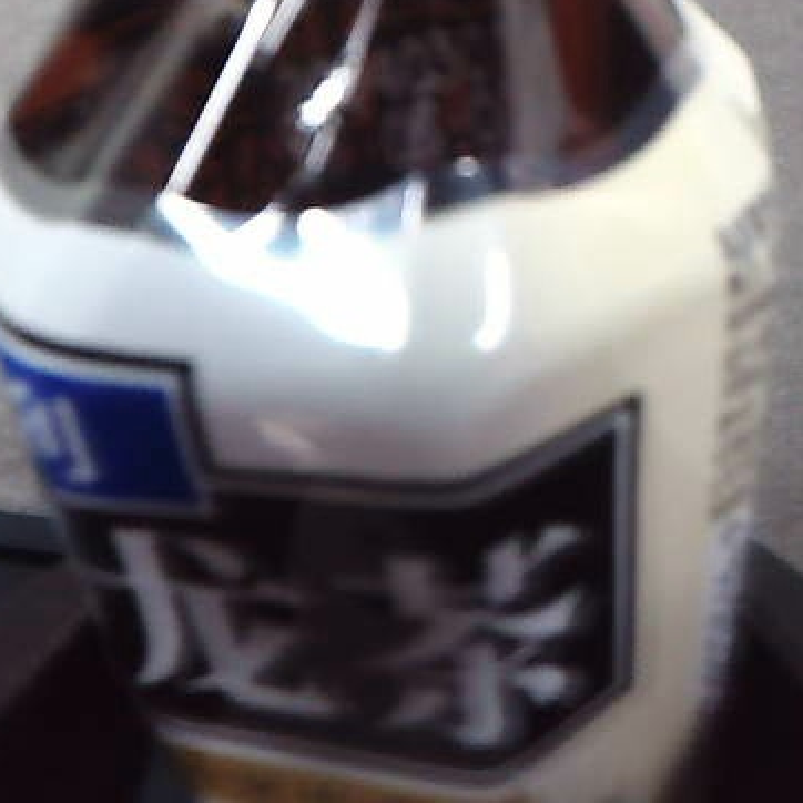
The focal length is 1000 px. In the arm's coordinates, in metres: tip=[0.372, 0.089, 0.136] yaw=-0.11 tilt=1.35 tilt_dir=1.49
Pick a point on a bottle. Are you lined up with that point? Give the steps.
Bottle: pixel (378, 313)
Spot straight below the gripper: (425, 506)
Gap right in the image ≈ 0.004 m
Gap up in the image ≈ -0.038 m (measured in the arm's xy plane; from this camera angle, the point appears above the landing spot)
Image right, in the arm's axes = (cos(yaw), sin(yaw)) = (cos(-0.11), sin(-0.11)) = (0.994, -0.110)
Image up, in the arm's axes = (-sin(yaw), cos(yaw)) = (0.110, 0.994)
Move = gap right × image right + gap up × image up = 0.004 × (0.994, -0.110) + (-0.038) × (0.110, 0.994) = (0.000, -0.038) m
Target = tip + move = (0.372, 0.089) + (0.000, -0.038) = (0.372, 0.051) m
Distance to move = √(0.000² + (-0.038)²) = 0.038 m
Lined up (within 0.02 m)? 0.038 ≥ 0.02, so no
